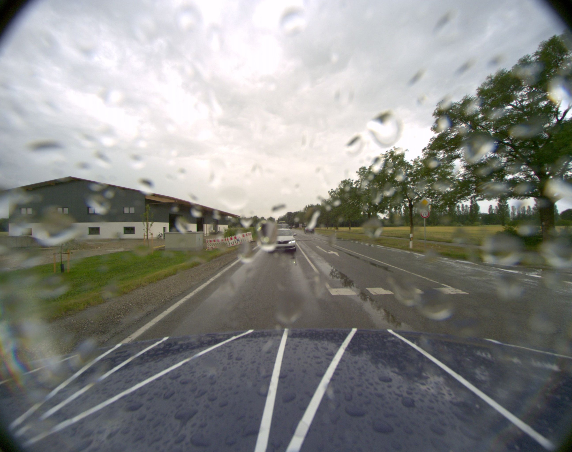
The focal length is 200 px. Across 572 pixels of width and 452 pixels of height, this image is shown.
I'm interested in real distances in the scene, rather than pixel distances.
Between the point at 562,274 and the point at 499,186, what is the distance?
9.54 meters

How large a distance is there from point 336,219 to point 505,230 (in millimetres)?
51172

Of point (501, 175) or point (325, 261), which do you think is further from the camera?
point (501, 175)

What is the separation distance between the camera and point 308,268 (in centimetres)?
781

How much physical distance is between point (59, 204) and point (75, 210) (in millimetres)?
2929

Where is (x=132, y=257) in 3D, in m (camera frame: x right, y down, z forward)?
(-11.44, 2.12, 14.83)

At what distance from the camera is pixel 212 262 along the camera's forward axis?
10.8 metres

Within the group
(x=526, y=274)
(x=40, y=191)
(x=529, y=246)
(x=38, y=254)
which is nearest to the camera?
(x=526, y=274)

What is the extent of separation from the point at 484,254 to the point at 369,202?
60.3ft

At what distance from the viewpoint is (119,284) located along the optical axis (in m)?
8.03

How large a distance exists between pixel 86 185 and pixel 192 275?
4115 cm

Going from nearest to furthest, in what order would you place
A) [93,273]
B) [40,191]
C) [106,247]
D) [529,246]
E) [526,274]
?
[526,274] → [93,273] → [529,246] → [106,247] → [40,191]

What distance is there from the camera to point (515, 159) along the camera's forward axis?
13.0 meters

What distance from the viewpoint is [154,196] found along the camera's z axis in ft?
113

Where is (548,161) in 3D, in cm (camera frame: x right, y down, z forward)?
(1383, -353, 1063)

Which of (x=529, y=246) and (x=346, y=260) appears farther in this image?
(x=529, y=246)

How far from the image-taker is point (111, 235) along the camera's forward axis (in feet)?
112

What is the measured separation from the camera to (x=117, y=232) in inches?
1350

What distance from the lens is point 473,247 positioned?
15.5 meters

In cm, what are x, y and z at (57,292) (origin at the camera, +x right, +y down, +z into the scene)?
(-809, 227, 707)

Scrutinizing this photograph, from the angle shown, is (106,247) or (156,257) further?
(106,247)

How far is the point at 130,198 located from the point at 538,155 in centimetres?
4656

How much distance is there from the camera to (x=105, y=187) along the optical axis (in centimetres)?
3413
